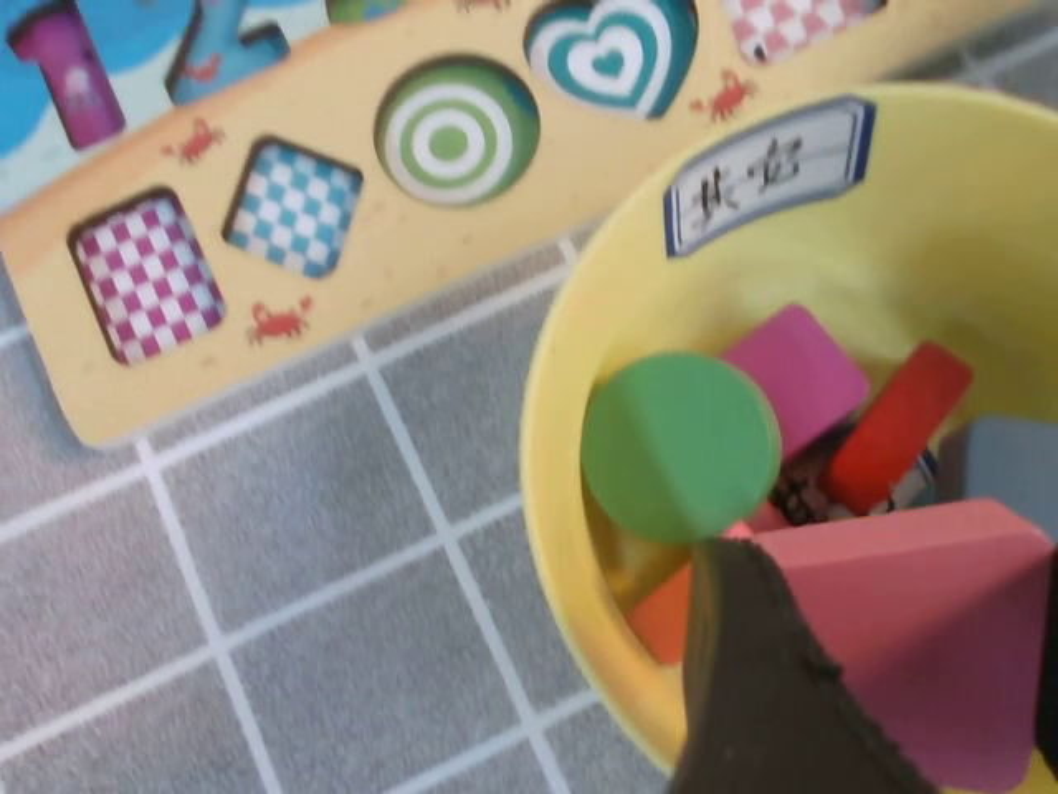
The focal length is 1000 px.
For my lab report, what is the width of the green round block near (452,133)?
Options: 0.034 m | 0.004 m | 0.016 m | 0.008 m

0.034 m

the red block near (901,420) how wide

0.011 m

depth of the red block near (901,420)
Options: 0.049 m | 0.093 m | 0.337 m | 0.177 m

0.177 m

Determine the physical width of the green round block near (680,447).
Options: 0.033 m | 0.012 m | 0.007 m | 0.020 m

0.033 m

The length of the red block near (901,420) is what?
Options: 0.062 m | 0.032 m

0.032 m

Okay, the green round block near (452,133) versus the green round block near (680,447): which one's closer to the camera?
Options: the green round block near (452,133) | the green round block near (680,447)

the green round block near (680,447)

